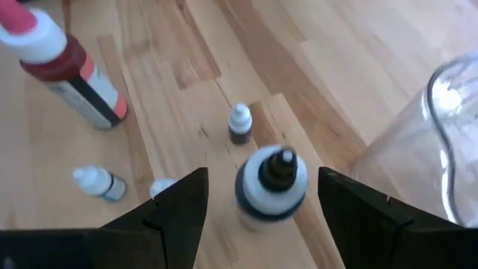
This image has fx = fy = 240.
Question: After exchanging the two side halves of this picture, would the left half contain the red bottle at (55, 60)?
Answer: no

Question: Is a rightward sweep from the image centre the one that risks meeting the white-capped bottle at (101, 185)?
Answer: no

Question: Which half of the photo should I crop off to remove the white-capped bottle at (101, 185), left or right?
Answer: left

